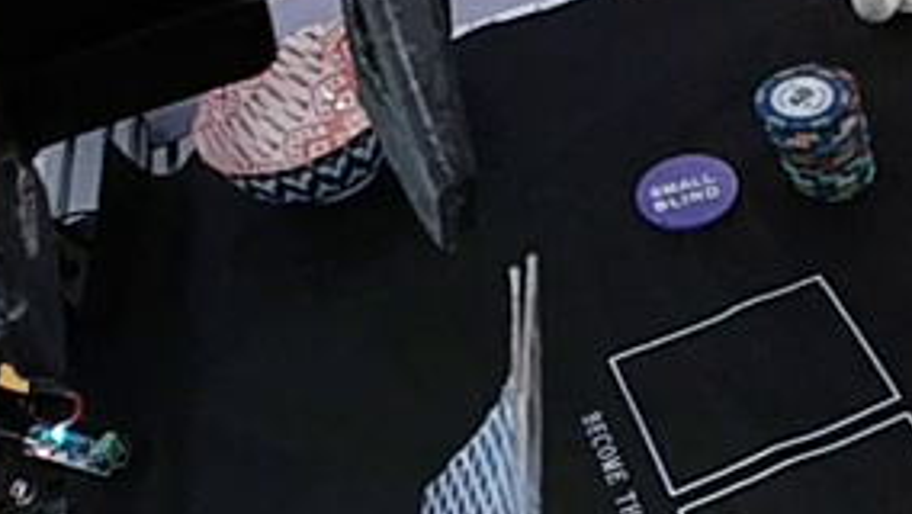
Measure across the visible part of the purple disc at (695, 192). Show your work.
Actual span ≈ 4.4 cm
Endpoints: (640, 192), (736, 192)
Span in pixels = 736 - 640 = 96 px
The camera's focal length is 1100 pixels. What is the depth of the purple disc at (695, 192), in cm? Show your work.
Distance = focal length · actual span / span in pixels = 1100 · 4.4 / 96 = 50.4 cm
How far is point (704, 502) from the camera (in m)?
0.395
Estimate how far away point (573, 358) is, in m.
0.449
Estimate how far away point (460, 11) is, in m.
0.680
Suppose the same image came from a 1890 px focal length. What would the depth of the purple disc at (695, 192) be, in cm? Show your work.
Distance = focal length · actual span / span in pixels = 1890 · 4.4 / 96 = 86.6 cm
